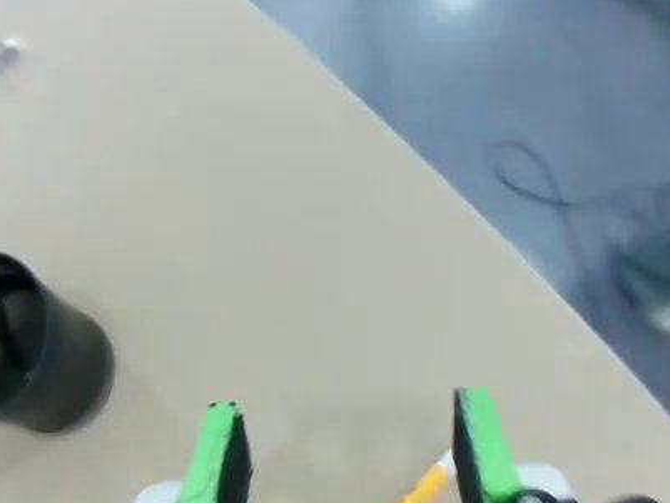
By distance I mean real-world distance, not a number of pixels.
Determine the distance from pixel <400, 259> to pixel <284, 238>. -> About 73 mm, straight-line.
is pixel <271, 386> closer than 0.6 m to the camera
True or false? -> True
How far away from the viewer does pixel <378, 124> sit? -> Estimated at 408 mm.
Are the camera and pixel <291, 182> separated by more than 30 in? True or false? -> False
